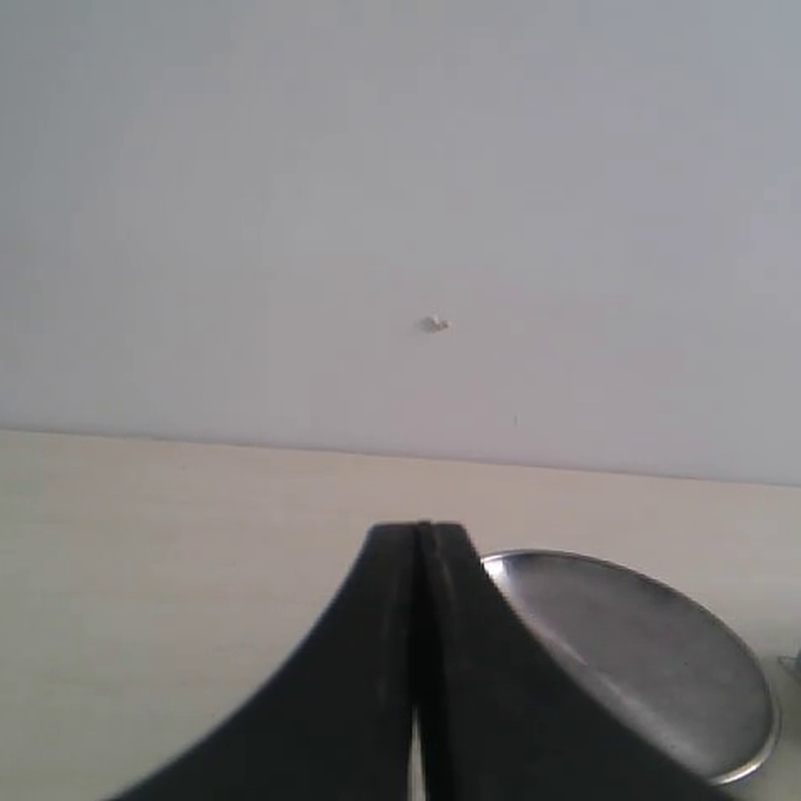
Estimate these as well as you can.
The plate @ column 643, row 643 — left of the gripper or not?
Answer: no
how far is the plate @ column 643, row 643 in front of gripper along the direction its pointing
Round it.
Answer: Roughly 32 cm ahead of the tips.
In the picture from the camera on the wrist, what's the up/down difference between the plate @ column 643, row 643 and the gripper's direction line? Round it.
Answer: 27 cm down relative to the gripper axis.
